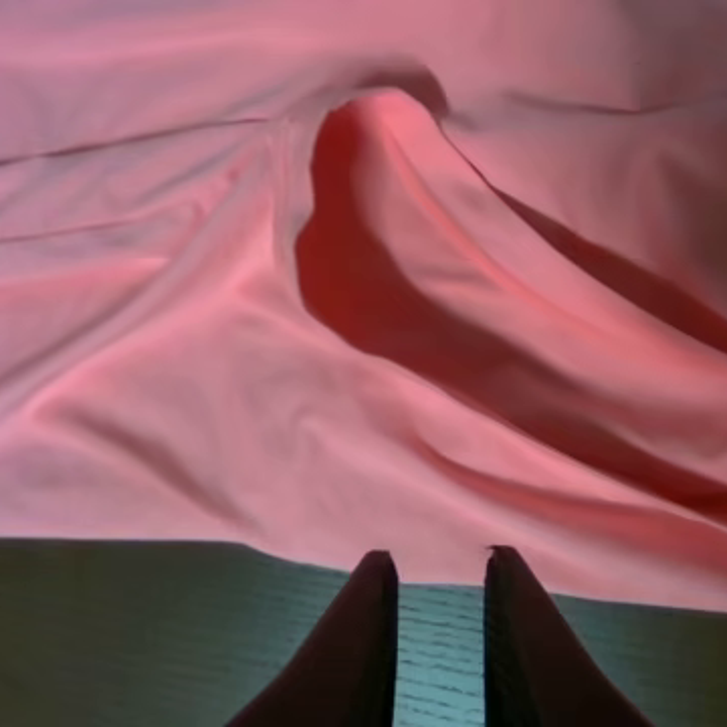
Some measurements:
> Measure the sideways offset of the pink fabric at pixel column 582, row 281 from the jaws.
right by 1.7 in
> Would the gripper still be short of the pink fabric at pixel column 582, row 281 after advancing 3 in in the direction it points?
yes
